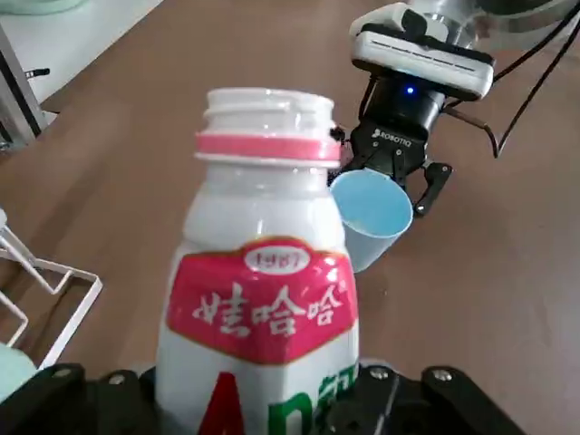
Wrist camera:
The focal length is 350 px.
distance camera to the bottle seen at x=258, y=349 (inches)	3.0
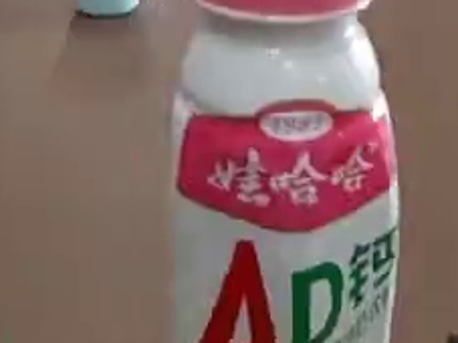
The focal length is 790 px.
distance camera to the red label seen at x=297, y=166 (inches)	6.6
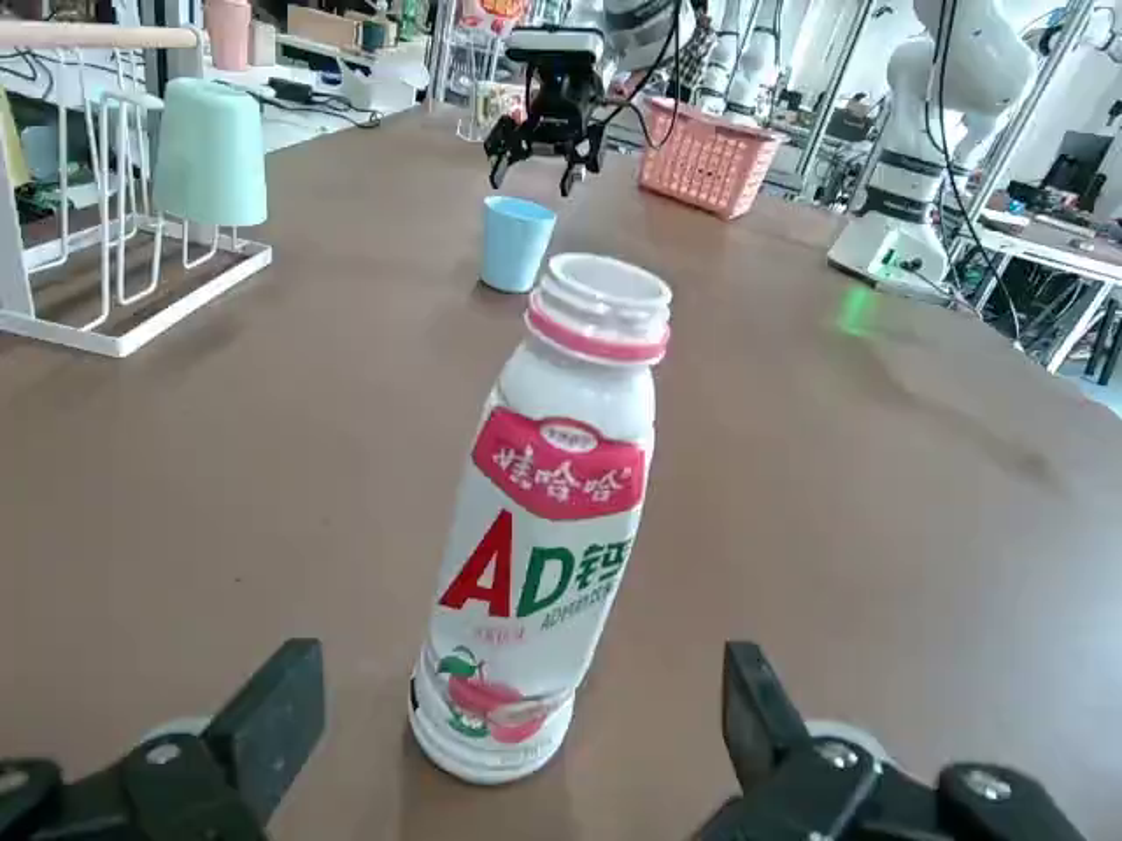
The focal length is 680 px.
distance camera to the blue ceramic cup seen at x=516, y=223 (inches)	26.5
